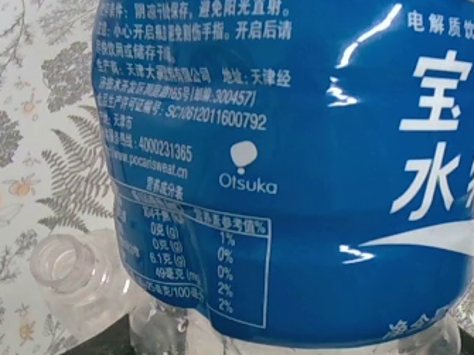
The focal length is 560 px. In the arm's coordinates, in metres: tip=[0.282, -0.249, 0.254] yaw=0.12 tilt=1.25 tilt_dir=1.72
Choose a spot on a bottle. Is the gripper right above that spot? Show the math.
Bottle: pixel (296, 47)
Spot straight below the gripper: (290, 305)
Error right in the picture ≈ 0.012 m
Error up in the picture ≈ 0.005 m
Picture right, in the arm's axes = (cos(yaw), sin(yaw)) = (cos(0.12), sin(0.12)) = (0.993, 0.120)
Picture up, in the arm's axes = (-sin(yaw), cos(yaw)) = (-0.120, 0.993)
Move = error right × picture right + error up × picture up = 0.012 × (0.993, 0.120) + 0.005 × (-0.120, 0.993) = (0.011, 0.006) m
Target = tip + move = (0.282, -0.249) + (0.011, 0.006) = (0.293, -0.243) m
Length of the move = √(0.011² + 0.006²) = 0.013 m
Lined up (within 0.02 m)? 0.013 < 0.02, so yes
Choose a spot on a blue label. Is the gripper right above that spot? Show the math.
Blue label: pixel (293, 120)
Spot straight below the gripper: (290, 305)
Error right in the picture ≈ 0.011 m
Error up in the picture ≈ -0.002 m
Picture right, in the arm's axes = (cos(yaw), sin(yaw)) = (cos(0.12), sin(0.12)) = (0.993, 0.120)
Picture up, in the arm's axes = (-sin(yaw), cos(yaw)) = (-0.120, 0.993)
Move = error right × picture right + error up × picture up = 0.011 × (0.993, 0.120) + (-0.002) × (-0.120, 0.993) = (0.011, -0.001) m
Target = tip + move = (0.282, -0.249) + (0.011, -0.001) = (0.293, -0.250) m
Length of the move = √(0.011² + (-0.001)²) = 0.011 m
Lined up (within 0.02 m)? 0.011 < 0.02, so yes
